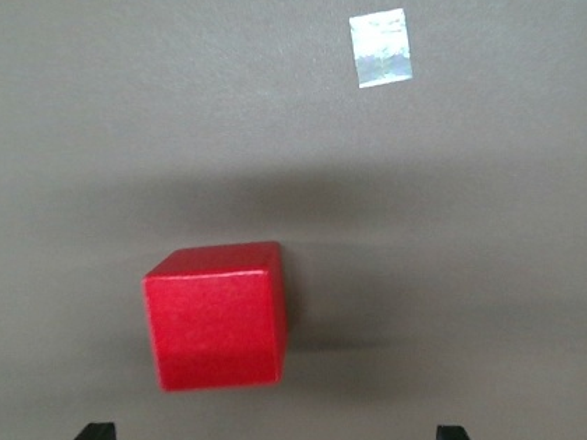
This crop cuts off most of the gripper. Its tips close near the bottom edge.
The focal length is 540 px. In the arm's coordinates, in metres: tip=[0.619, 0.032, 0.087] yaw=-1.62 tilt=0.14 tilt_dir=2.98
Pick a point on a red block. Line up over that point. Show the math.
Red block: pixel (215, 302)
Going straight down, the gripper lands at: (289, 349)
Gap right in the picture ≈ -0.026 m
Gap up in the picture ≈ 0.026 m
Picture right, in the arm's axes = (cos(yaw), sin(yaw)) = (cos(-1.62), sin(-1.62)) = (-0.049, -0.999)
Picture up, in the arm's axes = (-sin(yaw), cos(yaw)) = (0.999, -0.049)
Move = gap right * picture right + gap up * picture up = -0.026 * (-0.049, -0.999) + 0.026 * (0.999, -0.049) = (0.027, 0.025) m
Target = tip + move = (0.619, 0.032) + (0.027, 0.025) = (0.646, 0.057) m
Distance to move = sqrt(0.027^2 + 0.025^2) = 0.037 m
Lined up to begin with (within 0.02 m)? 0.037 >= 0.02, so no
